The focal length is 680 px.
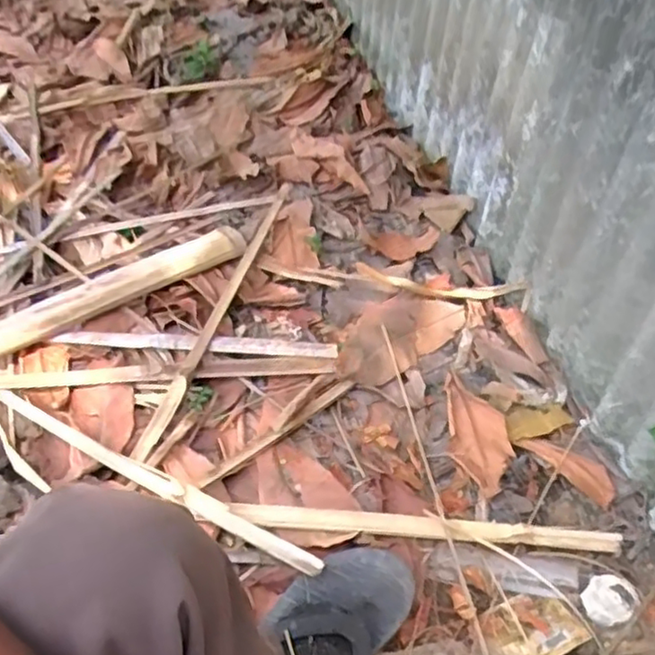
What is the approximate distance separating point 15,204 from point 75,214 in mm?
107

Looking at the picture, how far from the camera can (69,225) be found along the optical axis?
4.015ft

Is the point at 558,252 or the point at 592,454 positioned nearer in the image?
the point at 592,454

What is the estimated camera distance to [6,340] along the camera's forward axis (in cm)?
100.5

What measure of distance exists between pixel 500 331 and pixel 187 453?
0.52m

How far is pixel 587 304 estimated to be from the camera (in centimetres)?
93.9

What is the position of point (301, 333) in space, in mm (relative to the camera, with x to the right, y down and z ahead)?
(-43, 12, 1119)

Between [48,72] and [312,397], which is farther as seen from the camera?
[48,72]

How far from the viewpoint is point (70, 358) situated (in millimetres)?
1046

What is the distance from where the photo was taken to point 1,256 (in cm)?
117.7

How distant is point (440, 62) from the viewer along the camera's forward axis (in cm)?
129.6

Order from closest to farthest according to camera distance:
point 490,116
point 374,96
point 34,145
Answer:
1. point 490,116
2. point 34,145
3. point 374,96

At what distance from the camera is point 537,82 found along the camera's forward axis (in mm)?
1004

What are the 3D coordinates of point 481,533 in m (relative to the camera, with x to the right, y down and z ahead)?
(0.187, 0.251, 0.821)

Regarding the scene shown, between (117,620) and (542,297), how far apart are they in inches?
33.76

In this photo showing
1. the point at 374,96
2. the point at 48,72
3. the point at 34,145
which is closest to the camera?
the point at 34,145

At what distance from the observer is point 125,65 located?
5.493ft

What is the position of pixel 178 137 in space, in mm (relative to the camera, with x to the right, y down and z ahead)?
(-317, -399, 1474)

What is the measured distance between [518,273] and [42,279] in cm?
78.9

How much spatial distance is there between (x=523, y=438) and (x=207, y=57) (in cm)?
124.8

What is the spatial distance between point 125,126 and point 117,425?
2.583ft

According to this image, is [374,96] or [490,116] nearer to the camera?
[490,116]

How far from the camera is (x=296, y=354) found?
1.04 m
